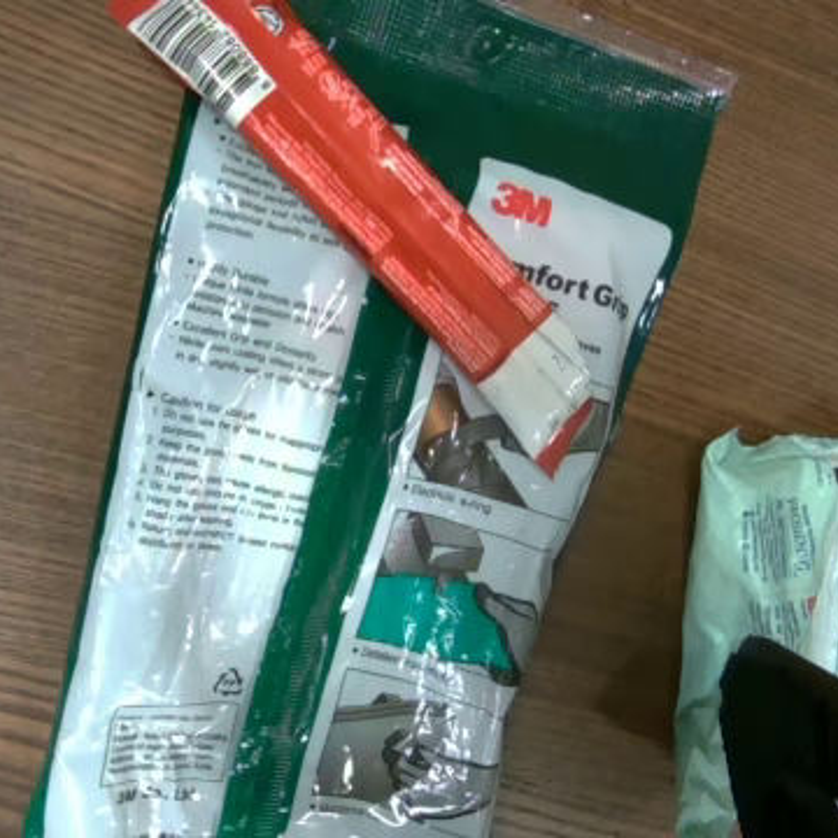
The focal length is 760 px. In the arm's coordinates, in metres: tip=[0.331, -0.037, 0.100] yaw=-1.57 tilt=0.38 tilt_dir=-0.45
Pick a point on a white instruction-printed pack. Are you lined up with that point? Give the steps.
White instruction-printed pack: at (336, 522)
Spot straight below the gripper: (258, 506)
Error right in the picture ≈ 0.020 m
Error up in the picture ≈ -0.005 m
Picture right, in the arm's axes = (cos(yaw), sin(yaw)) = (cos(-1.57), sin(-1.57)) = (0.001, -1.000)
Picture up, in the arm's axes = (-sin(yaw), cos(yaw)) = (1.000, 0.001)
Move = error right × picture right + error up × picture up = 0.020 × (0.001, -1.000) + (-0.005) × (1.000, 0.001) = (-0.005, -0.020) m
New position = tip + move = (0.331, -0.037) + (-0.005, -0.020) = (0.326, -0.057) m
Length of the move = √((-0.005)² + (-0.020)²) = 0.021 m
Lined up (within 0.02 m)? 0.021 ≥ 0.02, so no
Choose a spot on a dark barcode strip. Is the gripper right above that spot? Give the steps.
Dark barcode strip: at (201, 59)
Spot straight below the gripper: (258, 506)
Error right in the picture ≈ -0.014 m
Error up in the picture ≈ 0.105 m
Picture right, in the arm's axes = (cos(yaw), sin(yaw)) = (cos(-1.57), sin(-1.57)) = (0.001, -1.000)
Picture up, in the arm's axes = (-sin(yaw), cos(yaw)) = (1.000, 0.001)
Move = error right × picture right + error up × picture up = -0.014 × (0.001, -1.000) + 0.105 × (1.000, 0.001) = (0.105, 0.014) m
New position = tip + move = (0.331, -0.037) + (0.105, 0.014) = (0.436, -0.023) m
Length of the move = √(0.105² + 0.014²) = 0.106 m
Lined up (within 0.02 m)? 0.106 ≥ 0.02, so no
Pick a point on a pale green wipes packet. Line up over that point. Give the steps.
Pale green wipes packet: at (811, 501)
Spot straight below the gripper: (258, 506)
Error right in the picture ≈ 0.151 m
Error up in the picture ≈ 0.000 m
Picture right, in the arm's axes = (cos(yaw), sin(yaw)) = (cos(-1.57), sin(-1.57)) = (0.001, -1.000)
Picture up, in the arm's axes = (-sin(yaw), cos(yaw)) = (1.000, 0.001)
Move = error right × picture right + error up × picture up = 0.151 × (0.001, -1.000) + 0.000 × (1.000, 0.001) = (0.000, -0.151) m
New position = tip + move = (0.331, -0.037) + (0.000, -0.151) = (0.331, -0.188) m
Length of the move = √(0.000² + (-0.151)²) = 0.151 m
Already lined up (within 0.02 m)? 0.151 ≥ 0.02, so no
